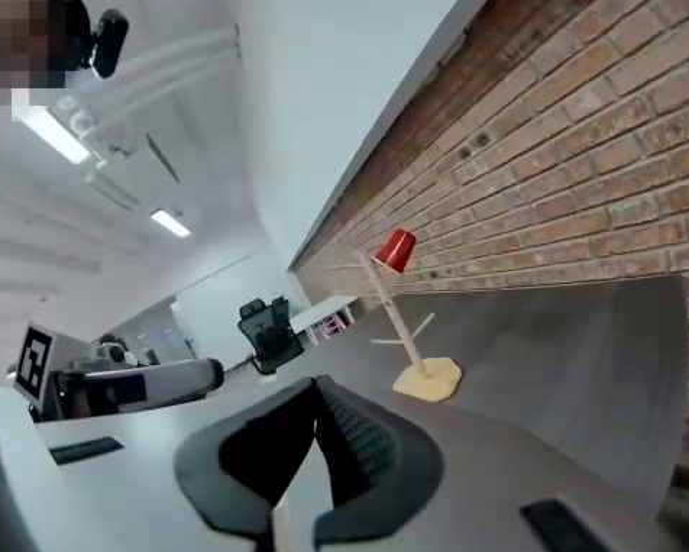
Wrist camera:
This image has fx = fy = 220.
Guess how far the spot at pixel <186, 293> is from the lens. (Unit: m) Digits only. 3.997
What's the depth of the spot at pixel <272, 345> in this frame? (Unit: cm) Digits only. 261.5
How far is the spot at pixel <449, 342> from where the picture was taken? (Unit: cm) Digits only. 59.0
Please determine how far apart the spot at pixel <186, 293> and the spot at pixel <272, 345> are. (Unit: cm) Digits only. 291.0
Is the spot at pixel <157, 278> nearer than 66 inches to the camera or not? no
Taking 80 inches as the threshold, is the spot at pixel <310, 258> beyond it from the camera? yes
